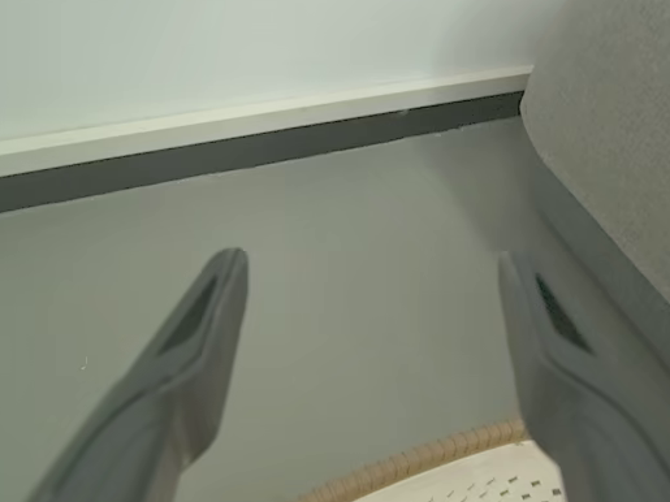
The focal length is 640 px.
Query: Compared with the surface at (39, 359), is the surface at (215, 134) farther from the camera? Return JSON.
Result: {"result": true}
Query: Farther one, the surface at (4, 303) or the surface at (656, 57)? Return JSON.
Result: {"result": "surface at (4, 303)"}
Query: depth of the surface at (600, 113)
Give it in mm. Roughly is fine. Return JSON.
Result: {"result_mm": 451}
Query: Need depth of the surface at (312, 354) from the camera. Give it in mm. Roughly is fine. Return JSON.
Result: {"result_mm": 517}
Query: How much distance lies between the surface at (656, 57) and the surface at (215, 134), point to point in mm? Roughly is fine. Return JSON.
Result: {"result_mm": 358}
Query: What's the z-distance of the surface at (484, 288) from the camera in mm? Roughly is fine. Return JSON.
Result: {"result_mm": 574}
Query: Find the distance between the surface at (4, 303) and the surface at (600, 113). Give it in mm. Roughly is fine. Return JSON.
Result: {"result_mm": 483}
